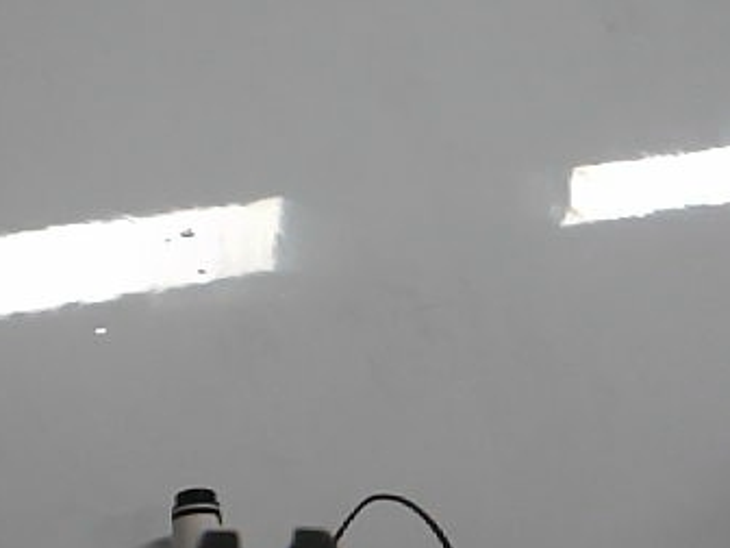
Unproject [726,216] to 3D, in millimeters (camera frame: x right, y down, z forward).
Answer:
(172, -27, 534)

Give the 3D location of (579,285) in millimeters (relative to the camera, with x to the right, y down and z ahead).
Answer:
(90, 5, 463)

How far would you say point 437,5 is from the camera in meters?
0.50

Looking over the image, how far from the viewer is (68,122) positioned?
14.80 inches

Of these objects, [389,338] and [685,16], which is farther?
[685,16]

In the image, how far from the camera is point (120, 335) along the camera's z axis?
348mm

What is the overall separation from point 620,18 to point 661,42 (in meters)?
0.03

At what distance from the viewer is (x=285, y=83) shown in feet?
1.43

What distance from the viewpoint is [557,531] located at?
397 millimetres

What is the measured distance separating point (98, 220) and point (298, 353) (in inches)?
3.31

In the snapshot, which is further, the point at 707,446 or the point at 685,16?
the point at 685,16

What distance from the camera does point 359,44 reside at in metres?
0.47

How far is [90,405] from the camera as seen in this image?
332 millimetres

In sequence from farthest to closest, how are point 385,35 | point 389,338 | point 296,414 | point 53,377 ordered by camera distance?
1. point 385,35
2. point 389,338
3. point 296,414
4. point 53,377

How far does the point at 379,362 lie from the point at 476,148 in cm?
12.4

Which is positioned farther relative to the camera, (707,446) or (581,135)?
(581,135)

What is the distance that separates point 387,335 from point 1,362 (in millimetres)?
144

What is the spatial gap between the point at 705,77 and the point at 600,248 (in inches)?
6.08

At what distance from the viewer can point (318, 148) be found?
42.8cm

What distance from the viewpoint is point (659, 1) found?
0.59 metres

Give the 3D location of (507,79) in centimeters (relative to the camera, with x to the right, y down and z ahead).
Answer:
(6.5, -8.9, 50.4)

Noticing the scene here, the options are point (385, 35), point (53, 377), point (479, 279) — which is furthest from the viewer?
point (385, 35)

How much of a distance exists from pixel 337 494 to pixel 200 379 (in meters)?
0.06
